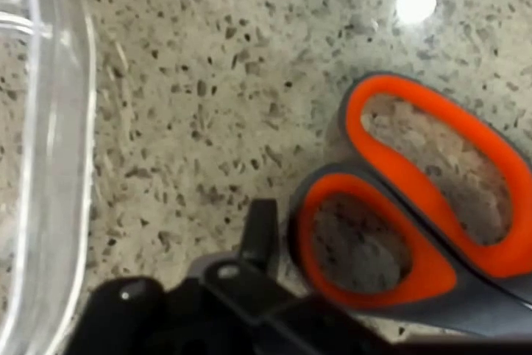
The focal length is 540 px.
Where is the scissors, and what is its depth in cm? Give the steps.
Location: (478, 288)
Edge pixels: (427, 323), (466, 110)
Apparent size = sqrt((466 - 427)^2 + (323 - 110)^2) = 217 px
Real size: about 6.8 cm
Depth = focal length * real size / apparent size = 540 * 6.8 / 217 = 16.9 cm
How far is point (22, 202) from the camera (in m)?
0.16
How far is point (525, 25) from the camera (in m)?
0.18
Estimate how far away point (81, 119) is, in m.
0.17
